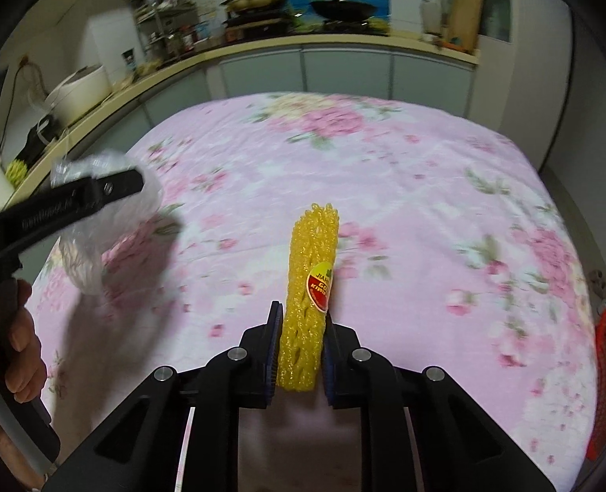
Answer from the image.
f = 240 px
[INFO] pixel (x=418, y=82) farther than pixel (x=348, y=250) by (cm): 58.9
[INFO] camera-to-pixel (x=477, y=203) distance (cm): 17.7
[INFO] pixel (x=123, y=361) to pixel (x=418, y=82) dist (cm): 116.6
